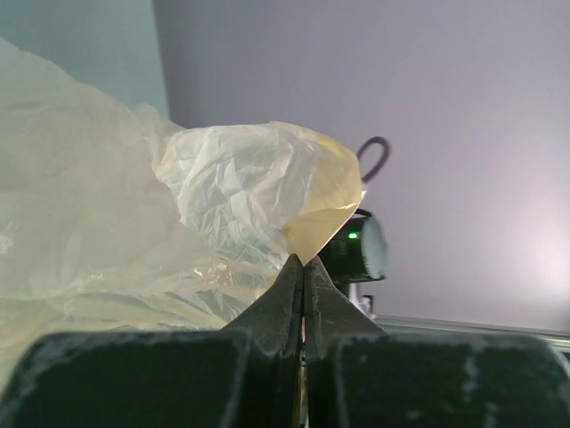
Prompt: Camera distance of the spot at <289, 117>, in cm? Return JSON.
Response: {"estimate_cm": 76.7}

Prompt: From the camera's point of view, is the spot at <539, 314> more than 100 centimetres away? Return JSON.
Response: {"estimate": false}

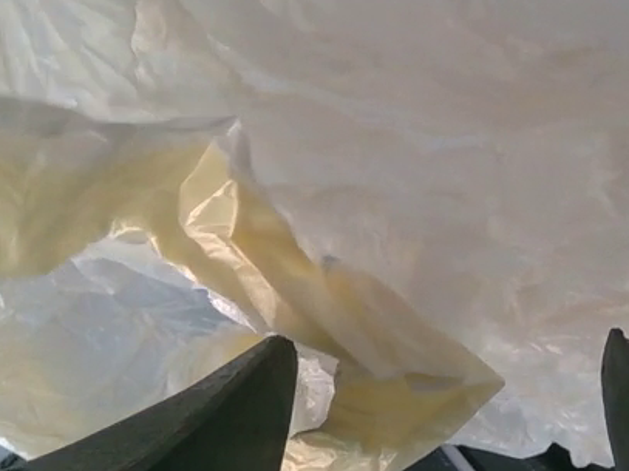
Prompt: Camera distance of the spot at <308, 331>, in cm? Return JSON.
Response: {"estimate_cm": 15.3}

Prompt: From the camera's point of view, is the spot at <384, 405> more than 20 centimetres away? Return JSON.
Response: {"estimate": false}

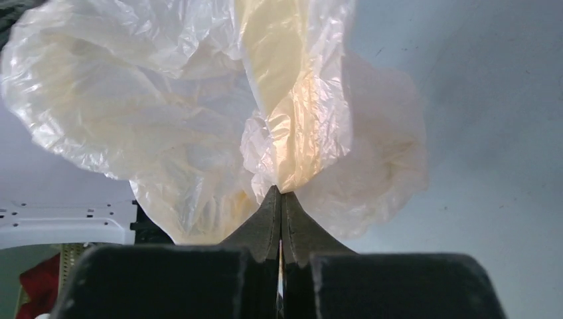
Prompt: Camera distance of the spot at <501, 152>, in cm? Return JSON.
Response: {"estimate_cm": 35.2}

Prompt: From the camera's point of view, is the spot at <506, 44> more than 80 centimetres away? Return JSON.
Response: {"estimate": false}

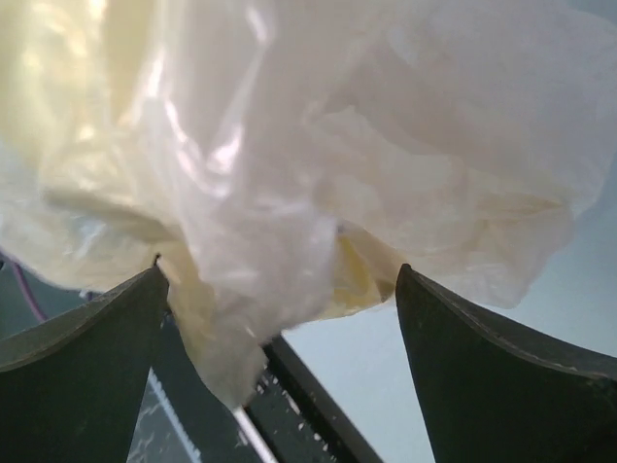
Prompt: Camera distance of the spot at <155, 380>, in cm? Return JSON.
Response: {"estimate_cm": 46.5}

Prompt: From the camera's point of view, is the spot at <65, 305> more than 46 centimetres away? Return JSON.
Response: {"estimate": true}

